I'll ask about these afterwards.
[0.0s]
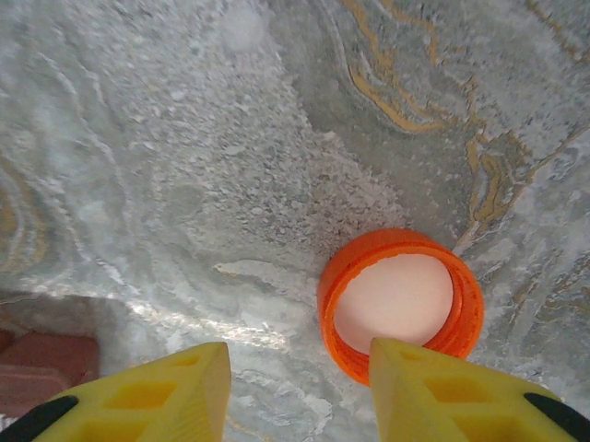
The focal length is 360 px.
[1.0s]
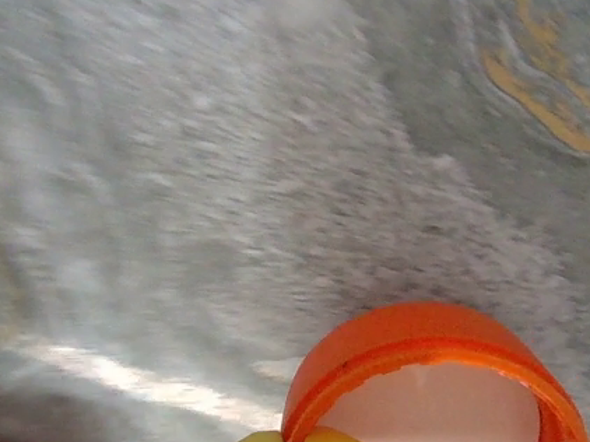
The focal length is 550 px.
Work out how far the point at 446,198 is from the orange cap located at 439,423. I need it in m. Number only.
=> 0.045
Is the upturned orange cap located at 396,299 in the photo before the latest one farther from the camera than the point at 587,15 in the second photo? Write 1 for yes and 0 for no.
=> 1
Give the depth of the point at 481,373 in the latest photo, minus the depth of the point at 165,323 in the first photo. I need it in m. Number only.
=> -0.023
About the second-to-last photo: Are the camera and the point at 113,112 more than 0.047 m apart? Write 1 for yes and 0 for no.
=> 1
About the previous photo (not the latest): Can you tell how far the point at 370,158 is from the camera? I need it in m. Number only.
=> 0.115
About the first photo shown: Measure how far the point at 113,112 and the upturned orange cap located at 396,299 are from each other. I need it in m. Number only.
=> 0.110
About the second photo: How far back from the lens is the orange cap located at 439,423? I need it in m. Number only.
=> 0.108
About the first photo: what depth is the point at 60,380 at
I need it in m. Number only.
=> 0.106
